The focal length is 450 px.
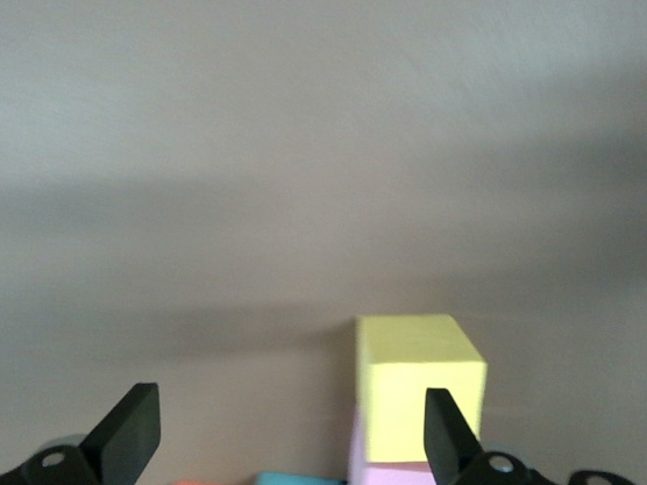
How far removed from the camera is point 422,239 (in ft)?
0.921

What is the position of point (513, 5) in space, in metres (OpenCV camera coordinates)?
(0.106, -0.132, 0.248)

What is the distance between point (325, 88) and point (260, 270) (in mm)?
117

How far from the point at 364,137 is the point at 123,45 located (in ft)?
0.485

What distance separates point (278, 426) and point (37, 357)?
170mm

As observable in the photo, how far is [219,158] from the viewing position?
0.884ft

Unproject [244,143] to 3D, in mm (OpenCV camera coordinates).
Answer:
(-47, -59, 267)

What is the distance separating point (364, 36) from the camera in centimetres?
25.3

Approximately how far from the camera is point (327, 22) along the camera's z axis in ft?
0.824

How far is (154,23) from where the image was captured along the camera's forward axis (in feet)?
0.825

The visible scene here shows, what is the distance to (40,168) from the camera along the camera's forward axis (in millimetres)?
271

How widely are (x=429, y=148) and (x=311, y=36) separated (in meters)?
0.094

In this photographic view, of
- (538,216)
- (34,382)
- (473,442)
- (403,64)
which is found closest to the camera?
(473,442)

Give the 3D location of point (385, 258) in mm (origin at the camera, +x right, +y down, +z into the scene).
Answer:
(39, 10, 284)

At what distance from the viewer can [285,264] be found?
285 millimetres

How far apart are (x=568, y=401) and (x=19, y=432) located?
0.383m

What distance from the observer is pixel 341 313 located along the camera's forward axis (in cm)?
29.3

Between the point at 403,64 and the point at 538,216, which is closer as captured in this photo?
the point at 403,64

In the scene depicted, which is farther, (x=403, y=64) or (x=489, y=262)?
(x=489, y=262)

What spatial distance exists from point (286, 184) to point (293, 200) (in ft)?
0.035

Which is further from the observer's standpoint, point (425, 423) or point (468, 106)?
point (468, 106)

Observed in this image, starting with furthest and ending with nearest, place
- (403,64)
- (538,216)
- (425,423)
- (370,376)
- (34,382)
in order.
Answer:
(34,382) → (538,216) → (403,64) → (370,376) → (425,423)

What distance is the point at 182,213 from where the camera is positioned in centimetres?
27.8
